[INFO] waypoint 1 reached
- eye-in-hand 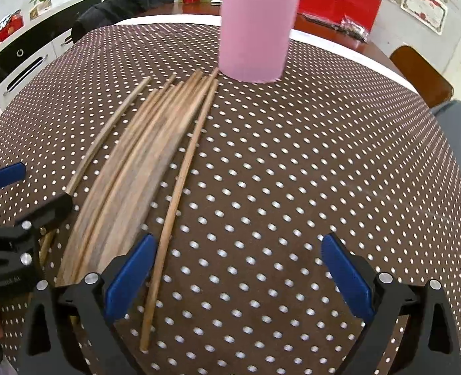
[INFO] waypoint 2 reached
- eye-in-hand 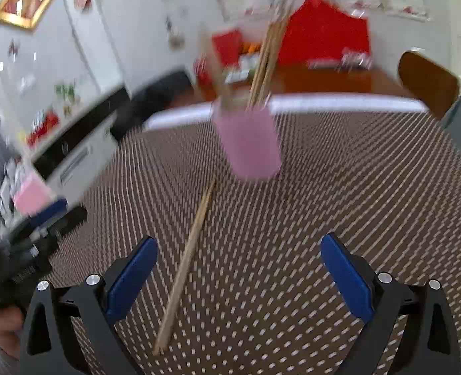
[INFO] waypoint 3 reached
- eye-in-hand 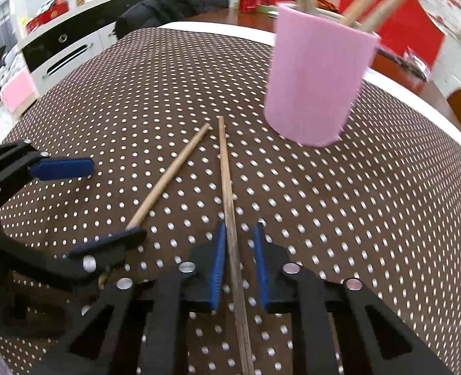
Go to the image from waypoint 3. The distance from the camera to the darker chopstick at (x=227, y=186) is 14.1 centimetres.
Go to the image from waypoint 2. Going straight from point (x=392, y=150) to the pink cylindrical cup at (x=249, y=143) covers 23.7 centimetres.
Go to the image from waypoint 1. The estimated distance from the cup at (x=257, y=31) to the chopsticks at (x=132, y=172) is 17.2 centimetres.
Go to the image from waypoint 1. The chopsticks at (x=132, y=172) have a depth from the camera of 13.7 centimetres.
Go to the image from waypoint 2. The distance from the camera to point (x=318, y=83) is 51.1 centimetres.
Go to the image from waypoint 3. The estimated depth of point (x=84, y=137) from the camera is 17.3 centimetres.
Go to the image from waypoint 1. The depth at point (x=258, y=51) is 17.8 centimetres.
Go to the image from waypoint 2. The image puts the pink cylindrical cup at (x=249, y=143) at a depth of 25.8 centimetres.
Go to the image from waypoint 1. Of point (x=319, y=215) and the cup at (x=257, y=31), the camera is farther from the cup at (x=257, y=31).
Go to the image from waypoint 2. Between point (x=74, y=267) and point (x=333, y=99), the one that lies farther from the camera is point (x=333, y=99).
